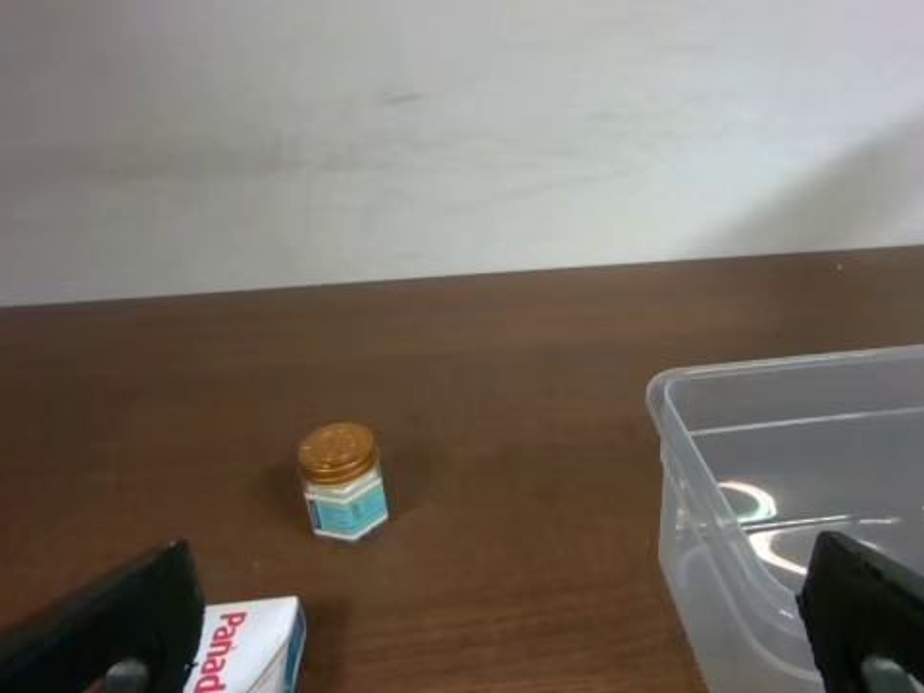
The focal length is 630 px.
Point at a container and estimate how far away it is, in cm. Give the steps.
Location: (337, 453)
Endpoints: (333, 424), (351, 540)
Size in the image = sqrt((351 - 333)**2 + (540 - 424)**2) = 117 px
Real size ~ 6.0 cm
Depth = focal length * real size / size in the image = 630 * 6.0 / 117 = 32.3 cm
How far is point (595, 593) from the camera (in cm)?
29.2
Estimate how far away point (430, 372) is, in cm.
46.7
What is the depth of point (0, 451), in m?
0.40
